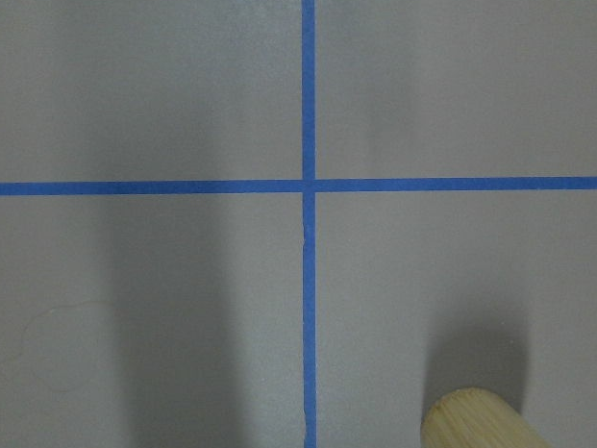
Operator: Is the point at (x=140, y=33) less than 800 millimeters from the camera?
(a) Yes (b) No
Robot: a
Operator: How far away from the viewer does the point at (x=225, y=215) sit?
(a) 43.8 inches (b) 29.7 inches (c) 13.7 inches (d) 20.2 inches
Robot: c
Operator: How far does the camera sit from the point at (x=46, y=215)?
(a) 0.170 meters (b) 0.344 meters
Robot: b
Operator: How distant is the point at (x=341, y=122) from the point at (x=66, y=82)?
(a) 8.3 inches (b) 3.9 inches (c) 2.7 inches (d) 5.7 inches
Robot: a
